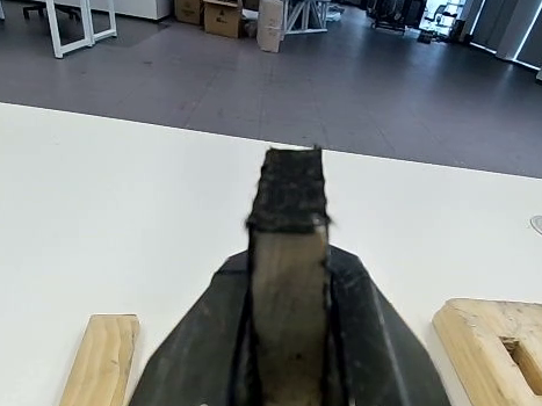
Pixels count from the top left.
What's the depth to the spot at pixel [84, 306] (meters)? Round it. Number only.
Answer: 0.22
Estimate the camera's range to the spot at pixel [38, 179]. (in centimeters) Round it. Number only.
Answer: 33
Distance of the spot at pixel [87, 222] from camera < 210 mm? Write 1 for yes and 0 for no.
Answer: 0
